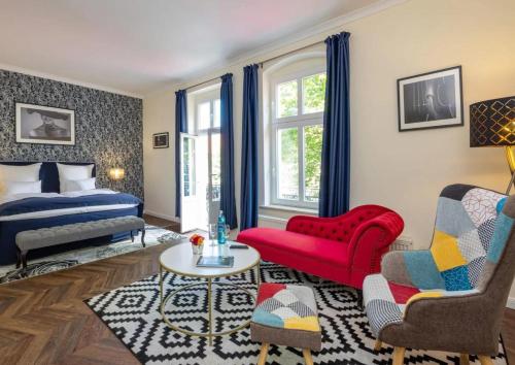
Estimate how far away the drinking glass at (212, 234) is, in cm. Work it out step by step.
Opposite edges: (212, 223), (213, 246)
True span ≈ 21.9 cm
Apparent span = √((213 − 212)² + (246 − 223)²) = 23 px
Focal length ≈ 270 px
Distance = focal length × true span ÷ apparent span = 270 × 21.9 ÷ 23 = 257.1 cm
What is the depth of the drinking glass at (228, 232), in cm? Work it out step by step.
Opposite edges: (228, 224), (227, 240)
True span ≈ 15.7 cm
Apparent span = √((228 − 227)² + (240 − 224)²) = 16 px
Distance = focal length × true span ÷ apparent span = 270 × 15.7 ÷ 16 = 264.9 cm
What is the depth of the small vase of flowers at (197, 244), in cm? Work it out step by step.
Opposite edges: (197, 233), (197, 255)
True span ≈ 18.5 cm
Apparent span = 255 − 233 = 22 px
Distance = focal length × true span ÷ apparent span = 270 × 18.5 ÷ 22 = 227.0 cm
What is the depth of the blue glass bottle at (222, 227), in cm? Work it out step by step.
Opposite edges: (221, 210), (221, 244)
True span ≈ 32.6 cm
Apparent span = 244 − 210 = 34 px
Distance = focal length × true span ÷ apparent span = 270 × 32.6 ÷ 34 = 258.9 cm
